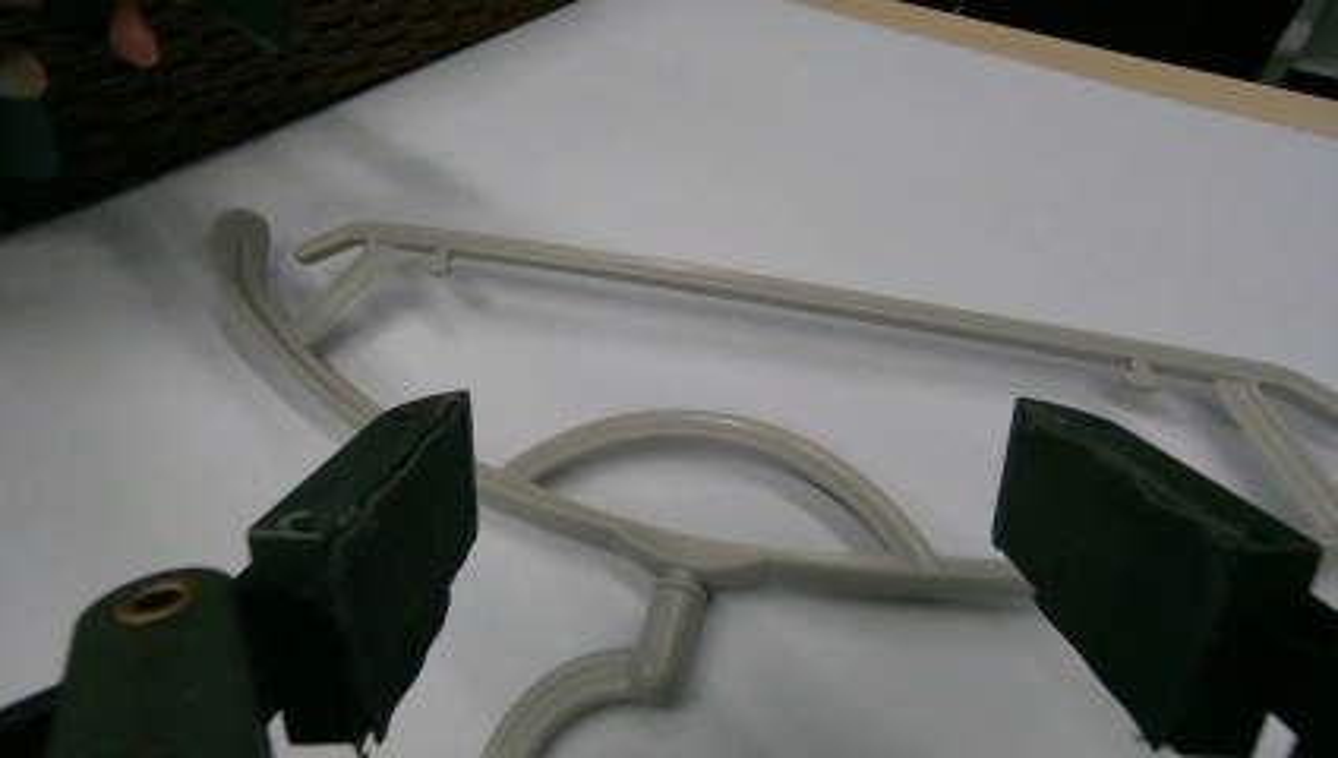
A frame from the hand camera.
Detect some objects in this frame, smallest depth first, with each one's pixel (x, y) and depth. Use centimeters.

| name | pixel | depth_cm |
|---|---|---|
| gray plastic hanger | [651, 671] | 15.9 |
| brown woven basket | [118, 124] | 31.9 |

